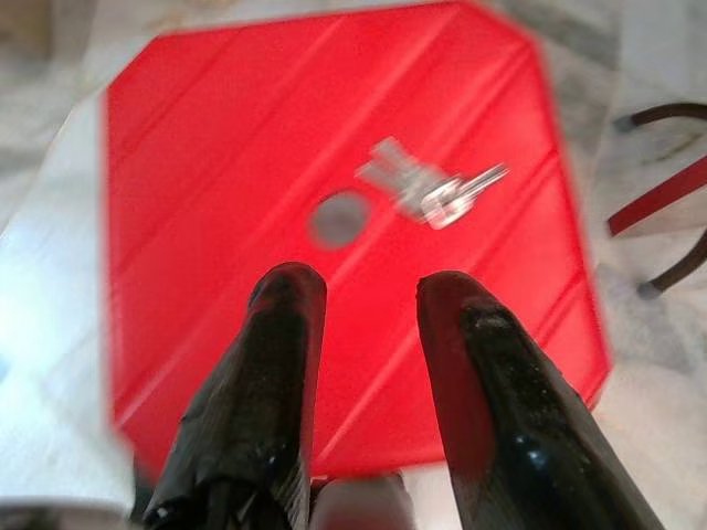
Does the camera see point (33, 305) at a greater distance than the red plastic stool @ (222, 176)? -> yes
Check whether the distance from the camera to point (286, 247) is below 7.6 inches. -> no
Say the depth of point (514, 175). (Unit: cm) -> roughly 26.7 centimetres
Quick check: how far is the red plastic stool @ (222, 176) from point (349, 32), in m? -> roughly 0.123 metres
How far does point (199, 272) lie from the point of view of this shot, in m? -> roughly 0.254 metres
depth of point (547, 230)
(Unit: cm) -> roughly 26.2 centimetres
